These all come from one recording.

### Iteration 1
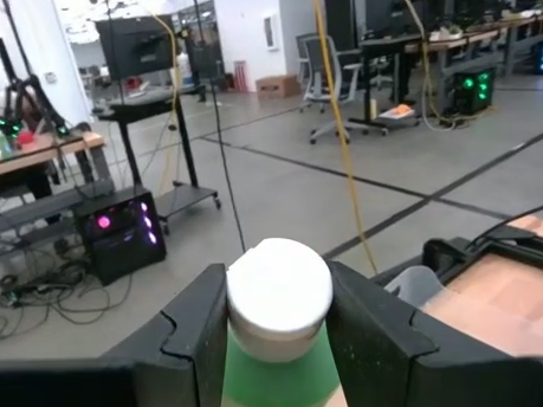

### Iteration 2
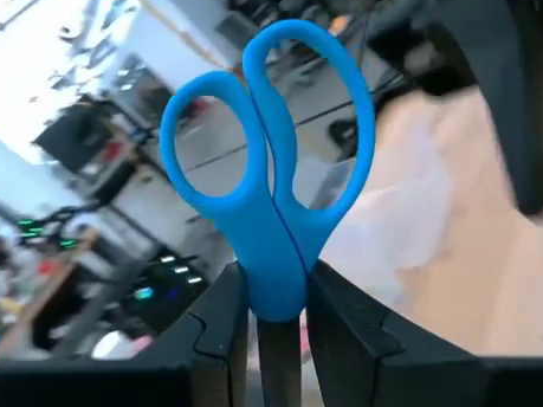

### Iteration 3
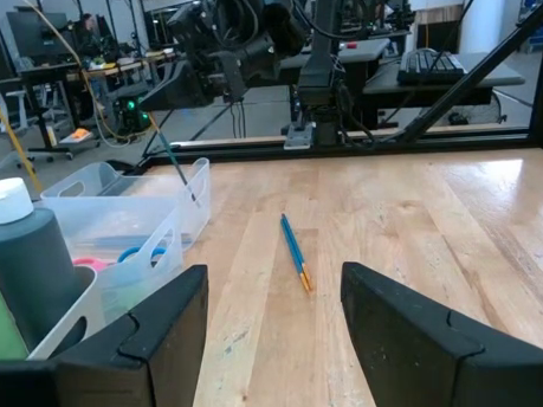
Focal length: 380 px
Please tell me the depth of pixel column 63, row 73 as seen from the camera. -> 3.56 meters.
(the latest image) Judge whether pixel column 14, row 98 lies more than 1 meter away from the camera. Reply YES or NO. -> YES.
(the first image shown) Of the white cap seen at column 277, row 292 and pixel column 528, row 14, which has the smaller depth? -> The white cap seen at column 277, row 292.
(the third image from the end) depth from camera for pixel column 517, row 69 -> 5.79 meters.
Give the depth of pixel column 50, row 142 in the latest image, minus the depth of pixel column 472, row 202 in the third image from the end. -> 1.00 meters.
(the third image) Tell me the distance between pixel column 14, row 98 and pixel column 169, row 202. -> 3.87 meters.
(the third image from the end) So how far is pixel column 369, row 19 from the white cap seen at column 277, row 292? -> 4.74 meters.
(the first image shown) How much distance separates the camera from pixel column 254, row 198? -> 3.30 meters.
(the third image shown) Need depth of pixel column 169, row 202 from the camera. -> 0.43 meters.
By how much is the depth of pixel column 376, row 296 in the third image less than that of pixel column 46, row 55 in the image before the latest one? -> 3.57 meters.
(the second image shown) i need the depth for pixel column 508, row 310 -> 0.30 meters.
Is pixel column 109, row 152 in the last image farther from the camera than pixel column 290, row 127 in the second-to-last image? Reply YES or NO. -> YES.
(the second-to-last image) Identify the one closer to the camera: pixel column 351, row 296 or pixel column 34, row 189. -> Pixel column 351, row 296.
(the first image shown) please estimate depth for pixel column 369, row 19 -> 4.26 meters.
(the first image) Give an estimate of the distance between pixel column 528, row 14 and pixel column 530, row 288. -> 5.78 meters.
